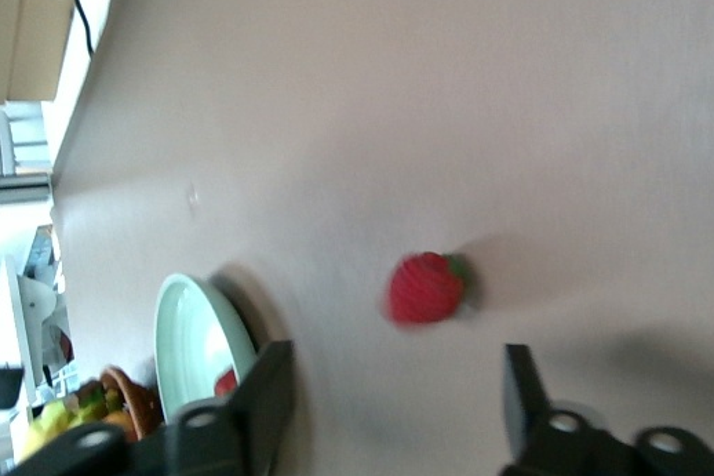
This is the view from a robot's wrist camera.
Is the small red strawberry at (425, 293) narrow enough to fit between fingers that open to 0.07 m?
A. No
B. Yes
B

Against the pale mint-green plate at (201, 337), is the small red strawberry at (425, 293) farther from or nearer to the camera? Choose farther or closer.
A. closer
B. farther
A

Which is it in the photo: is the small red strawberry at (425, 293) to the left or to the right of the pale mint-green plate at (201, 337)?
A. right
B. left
A

